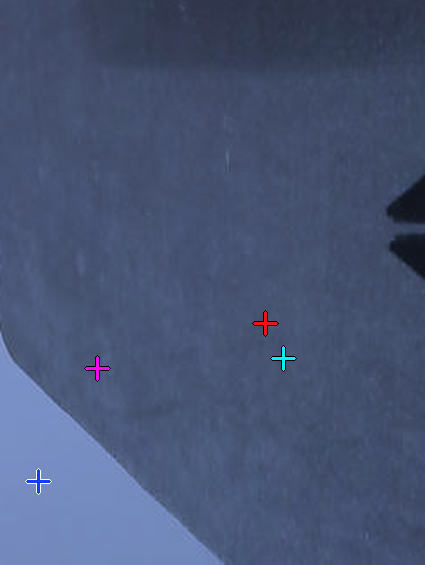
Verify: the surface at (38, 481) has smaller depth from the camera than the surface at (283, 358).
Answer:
No.
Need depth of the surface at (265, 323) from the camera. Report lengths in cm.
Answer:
37.3
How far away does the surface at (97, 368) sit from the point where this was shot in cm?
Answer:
56.6
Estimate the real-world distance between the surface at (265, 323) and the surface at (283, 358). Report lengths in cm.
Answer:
1.9
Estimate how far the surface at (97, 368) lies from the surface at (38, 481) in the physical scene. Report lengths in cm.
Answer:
29.4
